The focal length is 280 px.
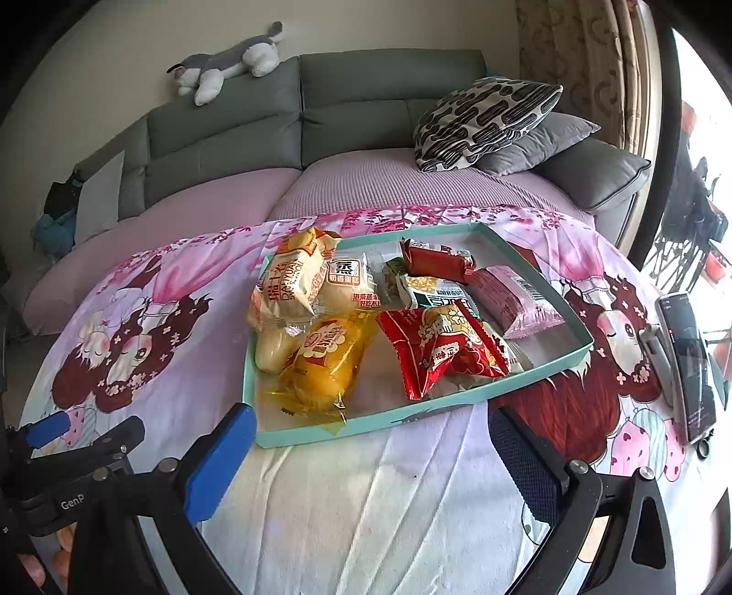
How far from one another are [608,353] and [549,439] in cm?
12.8

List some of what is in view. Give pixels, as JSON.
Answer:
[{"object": "pale wall", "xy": [115, 60]}, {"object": "curtain", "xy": [590, 69]}]

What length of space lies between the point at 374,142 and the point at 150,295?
0.869 metres

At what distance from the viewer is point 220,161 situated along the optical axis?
2.780 ft

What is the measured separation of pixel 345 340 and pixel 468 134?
1.952 ft

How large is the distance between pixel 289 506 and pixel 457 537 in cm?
11.1

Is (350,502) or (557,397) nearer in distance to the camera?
(350,502)

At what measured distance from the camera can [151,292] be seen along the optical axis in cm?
34.4

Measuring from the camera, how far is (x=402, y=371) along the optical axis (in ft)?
0.556

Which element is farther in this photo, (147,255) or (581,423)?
(147,255)

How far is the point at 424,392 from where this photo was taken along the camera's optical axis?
161mm

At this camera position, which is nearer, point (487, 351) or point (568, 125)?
point (487, 351)

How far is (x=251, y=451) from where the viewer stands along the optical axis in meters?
0.185

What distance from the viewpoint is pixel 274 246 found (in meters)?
0.395

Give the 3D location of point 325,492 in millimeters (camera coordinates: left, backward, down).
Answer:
(30, -162, 112)

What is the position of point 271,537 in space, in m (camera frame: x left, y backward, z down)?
(0.065, -0.137, 0.140)

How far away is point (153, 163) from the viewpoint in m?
0.855

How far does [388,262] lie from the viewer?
293 millimetres
